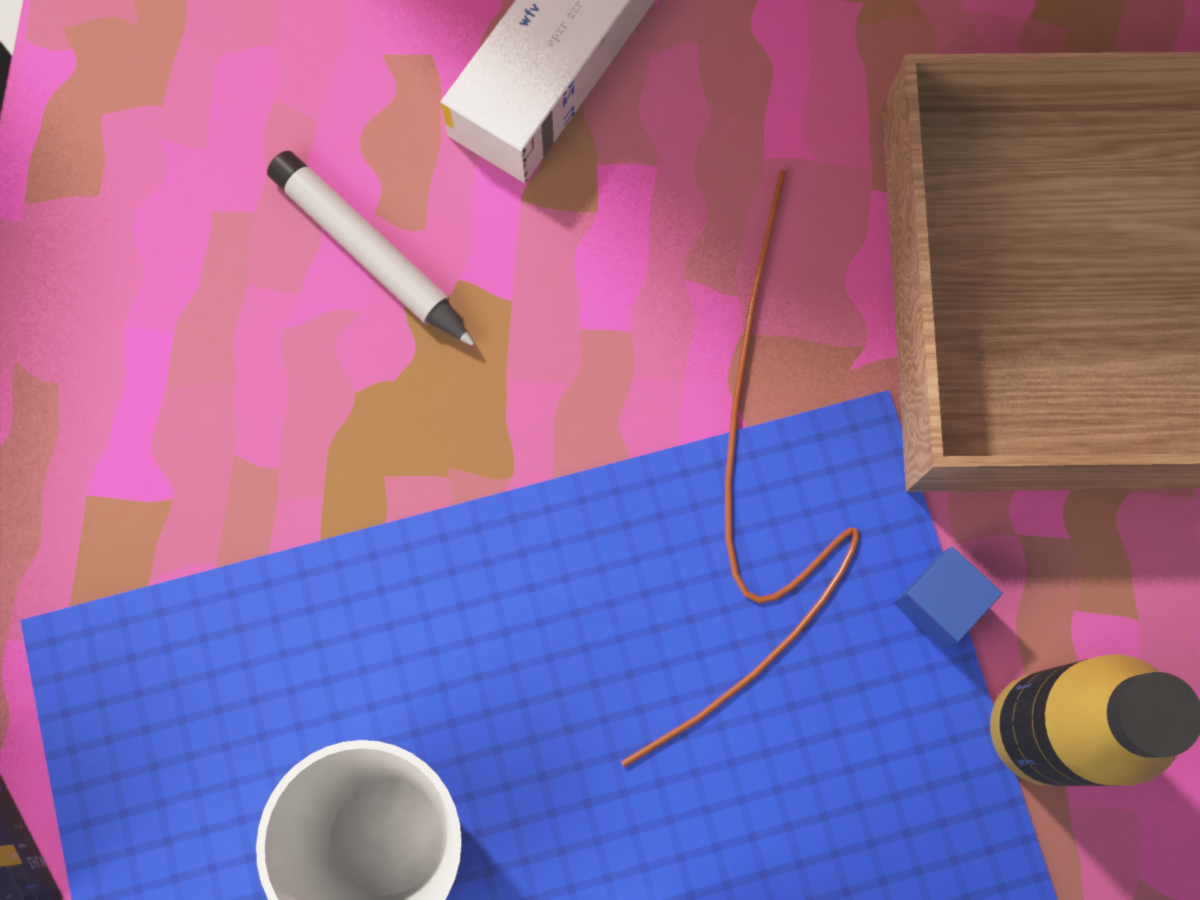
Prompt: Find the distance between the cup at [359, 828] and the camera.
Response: Its depth is about 629 millimeters.

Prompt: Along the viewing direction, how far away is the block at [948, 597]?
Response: Approximately 629 millimeters.

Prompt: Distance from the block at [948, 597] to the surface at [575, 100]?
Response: Looks like 294 millimeters.

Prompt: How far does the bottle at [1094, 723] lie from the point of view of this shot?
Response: Looks like 537 millimeters.

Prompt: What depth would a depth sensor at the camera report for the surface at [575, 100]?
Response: It's 701 millimeters away.

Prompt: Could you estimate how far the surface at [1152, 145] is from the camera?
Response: About 707 millimeters from the camera.

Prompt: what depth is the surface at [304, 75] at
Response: About 716 millimeters from the camera.

